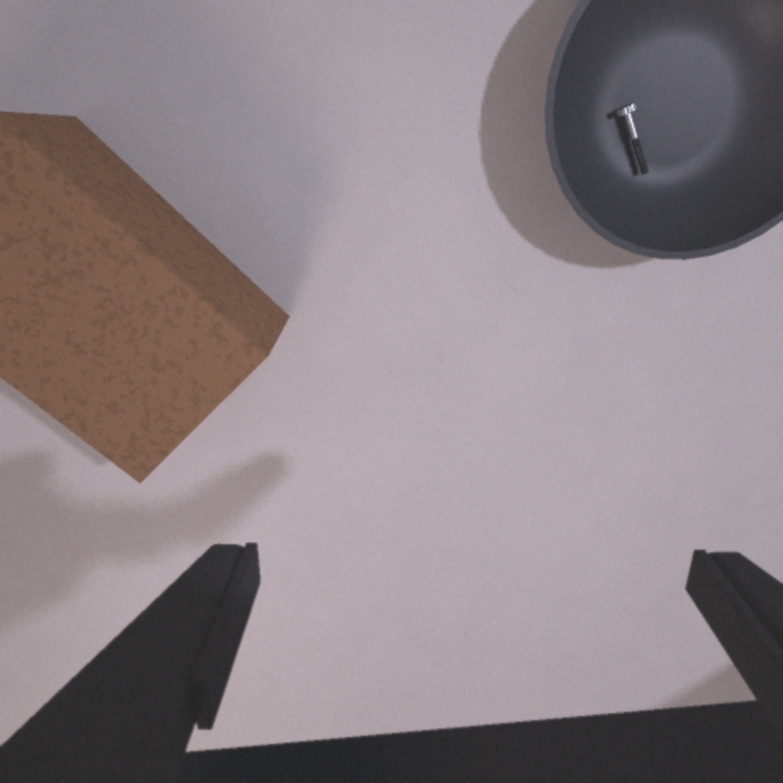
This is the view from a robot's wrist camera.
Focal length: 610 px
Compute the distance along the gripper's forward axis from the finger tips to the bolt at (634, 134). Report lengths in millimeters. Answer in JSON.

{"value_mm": 155}

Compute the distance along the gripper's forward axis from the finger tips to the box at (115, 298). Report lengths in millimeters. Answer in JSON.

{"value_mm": 107}

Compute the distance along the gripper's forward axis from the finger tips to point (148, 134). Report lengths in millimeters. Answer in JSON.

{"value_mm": 160}

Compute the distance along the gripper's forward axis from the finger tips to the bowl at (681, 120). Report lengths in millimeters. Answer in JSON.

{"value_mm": 160}

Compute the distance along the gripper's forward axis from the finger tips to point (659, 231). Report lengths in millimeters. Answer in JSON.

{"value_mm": 146}

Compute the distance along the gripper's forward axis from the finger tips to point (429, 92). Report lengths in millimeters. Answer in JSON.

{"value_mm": 162}

